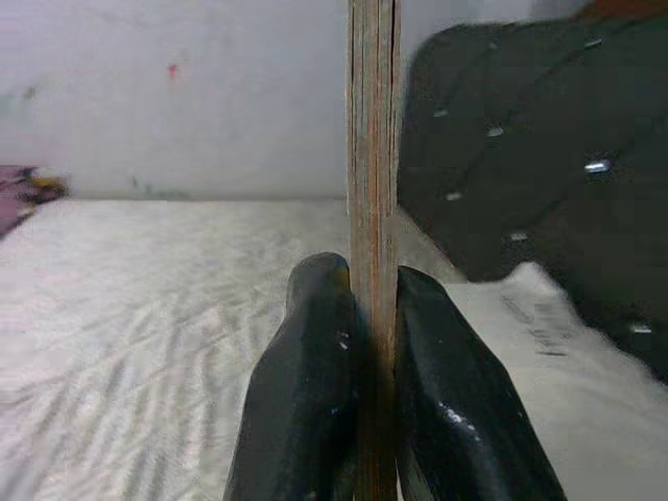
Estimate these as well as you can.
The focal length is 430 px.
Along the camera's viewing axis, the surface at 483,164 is 937 mm out.
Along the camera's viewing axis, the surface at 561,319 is 603 mm out.
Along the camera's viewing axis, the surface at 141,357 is 725 mm out.
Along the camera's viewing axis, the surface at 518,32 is 868 mm out.
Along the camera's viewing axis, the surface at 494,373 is 64 mm out.
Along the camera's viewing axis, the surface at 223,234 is 1179 mm out.
